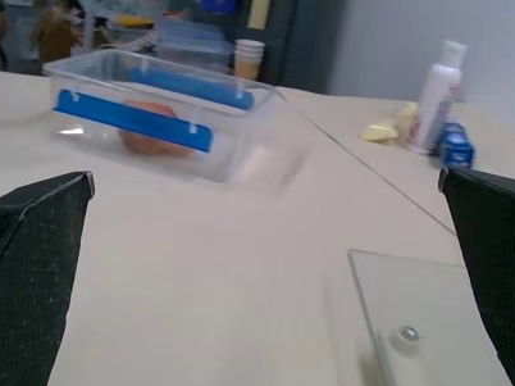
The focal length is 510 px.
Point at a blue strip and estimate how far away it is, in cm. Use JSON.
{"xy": [145, 122], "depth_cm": 42.7}
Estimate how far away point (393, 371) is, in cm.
24.8
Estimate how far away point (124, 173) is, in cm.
44.4
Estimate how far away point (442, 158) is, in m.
0.58
